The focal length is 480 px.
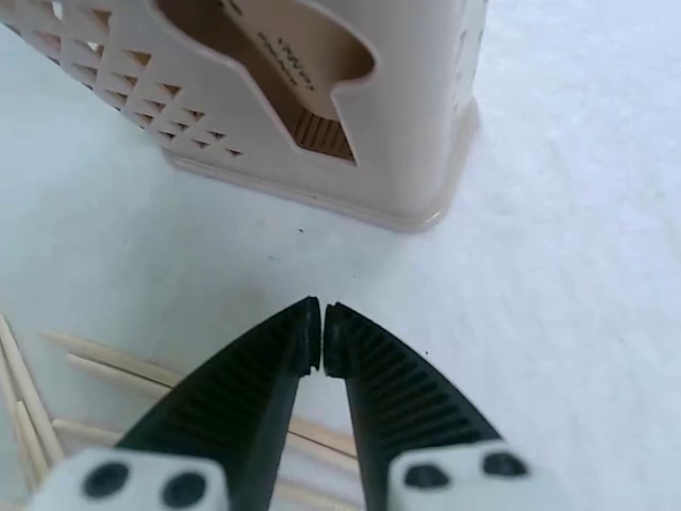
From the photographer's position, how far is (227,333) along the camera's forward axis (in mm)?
213

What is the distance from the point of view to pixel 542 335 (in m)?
0.185

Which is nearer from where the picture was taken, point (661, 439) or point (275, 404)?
point (275, 404)

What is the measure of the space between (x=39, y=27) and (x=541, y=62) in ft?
0.620

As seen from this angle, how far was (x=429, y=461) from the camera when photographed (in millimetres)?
78

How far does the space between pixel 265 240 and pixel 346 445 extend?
0.094 metres

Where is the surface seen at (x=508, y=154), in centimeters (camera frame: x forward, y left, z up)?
(20.4, -7.3, 4.0)

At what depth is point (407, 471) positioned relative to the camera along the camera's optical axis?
0.076 meters

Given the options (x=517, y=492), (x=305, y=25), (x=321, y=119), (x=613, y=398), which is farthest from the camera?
(x=613, y=398)

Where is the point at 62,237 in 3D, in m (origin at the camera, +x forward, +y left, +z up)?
(0.247, 0.139, 0.005)

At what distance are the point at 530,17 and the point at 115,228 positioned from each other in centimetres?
21.8

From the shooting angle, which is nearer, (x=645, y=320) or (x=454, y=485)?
(x=454, y=485)

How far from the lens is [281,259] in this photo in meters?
0.216

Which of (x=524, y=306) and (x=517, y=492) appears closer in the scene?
(x=517, y=492)

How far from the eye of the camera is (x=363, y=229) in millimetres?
211

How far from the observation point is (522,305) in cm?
18.9

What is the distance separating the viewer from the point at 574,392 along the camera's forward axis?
17.8cm

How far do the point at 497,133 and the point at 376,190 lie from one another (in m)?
0.068

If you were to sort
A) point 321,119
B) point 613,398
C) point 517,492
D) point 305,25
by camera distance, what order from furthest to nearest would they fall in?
point 613,398, point 321,119, point 305,25, point 517,492

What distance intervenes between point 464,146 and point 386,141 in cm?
8.8

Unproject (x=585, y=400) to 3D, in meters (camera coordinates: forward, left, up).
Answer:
(0.177, -0.091, -0.055)

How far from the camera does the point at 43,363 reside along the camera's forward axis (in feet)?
0.755

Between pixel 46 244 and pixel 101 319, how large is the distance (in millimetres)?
55
